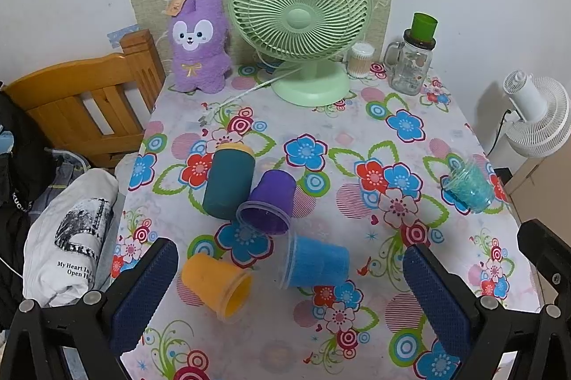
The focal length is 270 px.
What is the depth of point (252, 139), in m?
0.504
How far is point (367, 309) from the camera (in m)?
0.321
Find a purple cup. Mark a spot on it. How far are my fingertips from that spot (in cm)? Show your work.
Where the fingertips would meet: at (287, 232), depth ≈ 13.1 cm
Purple cup: at (275, 190), depth ≈ 36.8 cm
Ahead = object depth - fingertip depth = 36.8 - 13.1 = 23.7 cm
Right of the fingertips ≈ -1.7 cm
Down from the fingertips ≈ 0.4 cm
Total distance = √(ahead² + right² + down²) = √(23.7² + (-1.7)² + 0.4²) = 23.8 cm
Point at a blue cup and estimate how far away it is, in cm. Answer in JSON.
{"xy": [314, 262], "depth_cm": 30.4}
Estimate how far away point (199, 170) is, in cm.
46.0
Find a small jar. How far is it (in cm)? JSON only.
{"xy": [360, 54], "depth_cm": 56.9}
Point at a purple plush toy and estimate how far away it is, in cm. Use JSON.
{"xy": [198, 31], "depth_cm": 49.2}
